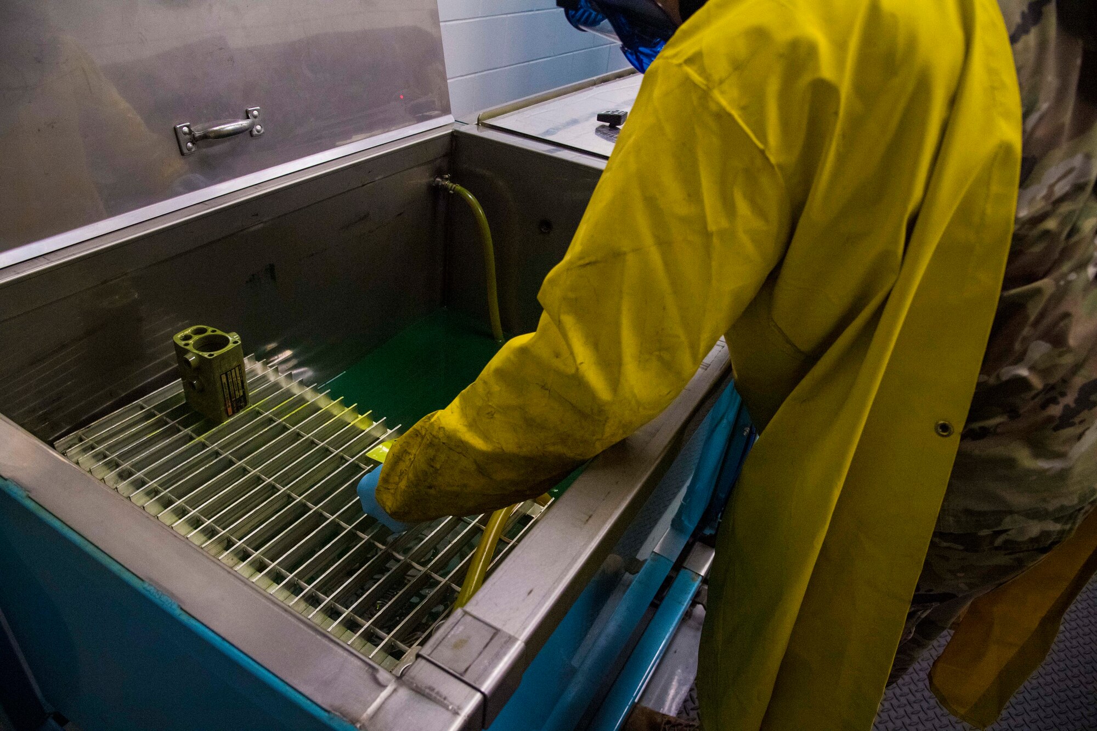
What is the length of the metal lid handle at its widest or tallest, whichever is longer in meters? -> 0.15 m
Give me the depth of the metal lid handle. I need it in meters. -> 1.42 m
